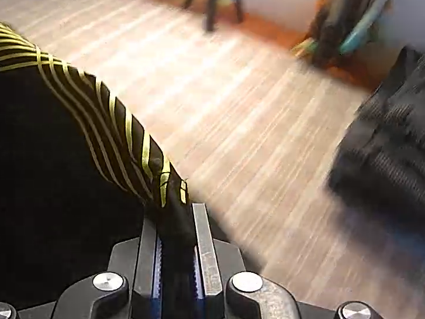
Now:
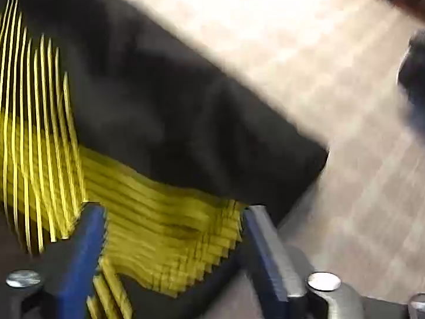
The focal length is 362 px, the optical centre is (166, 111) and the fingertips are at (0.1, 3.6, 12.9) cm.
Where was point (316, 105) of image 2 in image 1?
[237, 226]
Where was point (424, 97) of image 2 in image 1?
[356, 199]
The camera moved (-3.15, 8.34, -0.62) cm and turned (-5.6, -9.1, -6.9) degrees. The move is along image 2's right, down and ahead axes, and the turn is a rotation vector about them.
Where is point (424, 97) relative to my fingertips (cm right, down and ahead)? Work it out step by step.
Match in image 1: (356, 199)
Lens distortion: too large to triangulate
Estimated depth ≈ 25.6 cm
Right of the camera ≈ 22.5 cm
Down from the camera ≈ -1.2 cm
Offset = (right, down, depth) − fingertips = (22.5, -1.2, 25.6) − (0.1, 3.6, 12.9) = (22.4, -4.8, 12.7) cm
Would closing now pinch that exact spot? no
